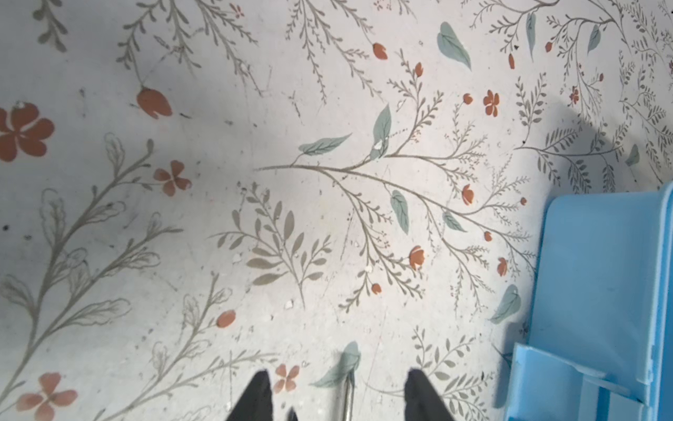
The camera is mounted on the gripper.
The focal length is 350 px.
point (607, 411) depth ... 20cm.
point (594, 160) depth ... 30cm.
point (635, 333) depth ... 20cm.
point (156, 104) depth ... 13cm.
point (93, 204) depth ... 12cm.
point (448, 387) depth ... 21cm.
